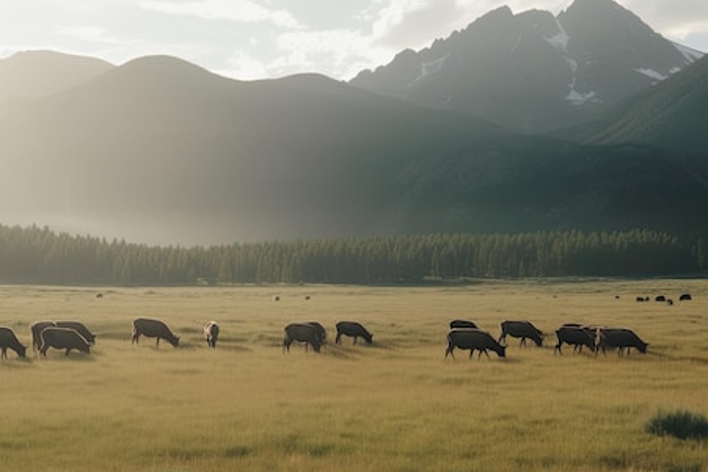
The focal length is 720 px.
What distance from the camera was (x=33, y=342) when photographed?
39750mm

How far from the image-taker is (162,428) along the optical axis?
18203 mm

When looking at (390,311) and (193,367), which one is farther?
(390,311)

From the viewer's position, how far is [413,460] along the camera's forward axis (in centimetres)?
1479

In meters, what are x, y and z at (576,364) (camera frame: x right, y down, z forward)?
(10.89, 6.30, 34.63)

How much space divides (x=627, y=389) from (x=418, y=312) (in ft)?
140

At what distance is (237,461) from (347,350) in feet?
89.6

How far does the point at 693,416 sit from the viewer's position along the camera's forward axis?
55.5ft

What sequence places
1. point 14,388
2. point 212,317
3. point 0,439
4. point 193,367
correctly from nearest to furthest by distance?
point 0,439, point 14,388, point 193,367, point 212,317

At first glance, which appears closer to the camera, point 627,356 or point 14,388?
point 14,388

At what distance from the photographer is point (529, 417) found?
19123 millimetres

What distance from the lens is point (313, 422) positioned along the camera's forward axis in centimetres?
1884

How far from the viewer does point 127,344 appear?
144ft

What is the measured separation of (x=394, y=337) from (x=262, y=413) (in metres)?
27.5

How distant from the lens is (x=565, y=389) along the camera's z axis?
25925 millimetres

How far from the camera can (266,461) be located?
1479 cm

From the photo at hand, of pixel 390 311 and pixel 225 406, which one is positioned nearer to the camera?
pixel 225 406

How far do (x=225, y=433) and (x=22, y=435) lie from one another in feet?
16.5

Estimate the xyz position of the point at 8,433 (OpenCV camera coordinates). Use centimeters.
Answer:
(-849, 487, 1812)

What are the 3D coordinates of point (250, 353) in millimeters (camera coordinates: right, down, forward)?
(-5600, 6399, 39287)

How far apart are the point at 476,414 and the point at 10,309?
56.8 metres

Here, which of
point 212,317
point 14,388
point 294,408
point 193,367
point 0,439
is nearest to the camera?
point 0,439

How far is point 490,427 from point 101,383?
16.8m
